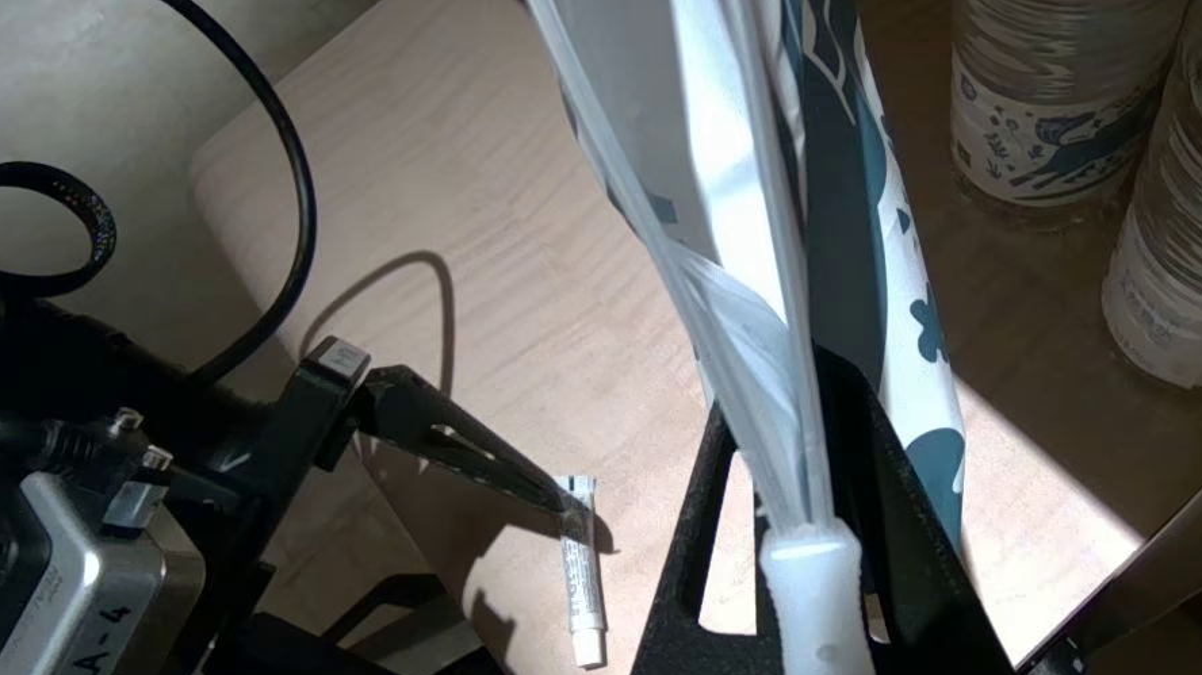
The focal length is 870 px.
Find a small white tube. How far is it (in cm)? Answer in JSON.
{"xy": [577, 522], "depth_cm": 34.1}
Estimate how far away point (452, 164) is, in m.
0.428
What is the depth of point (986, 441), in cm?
32.0
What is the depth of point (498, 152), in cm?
42.5
